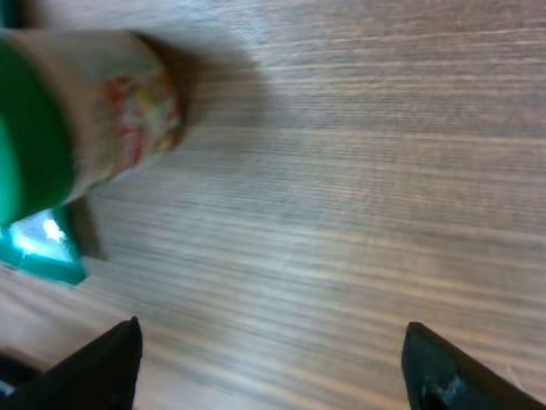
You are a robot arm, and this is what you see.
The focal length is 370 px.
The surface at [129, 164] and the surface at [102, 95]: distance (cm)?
3.1
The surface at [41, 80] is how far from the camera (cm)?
11.9
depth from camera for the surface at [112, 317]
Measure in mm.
289
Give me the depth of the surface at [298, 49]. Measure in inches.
5.6
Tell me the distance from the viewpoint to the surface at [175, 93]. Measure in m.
0.172
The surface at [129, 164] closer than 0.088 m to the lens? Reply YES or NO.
NO.
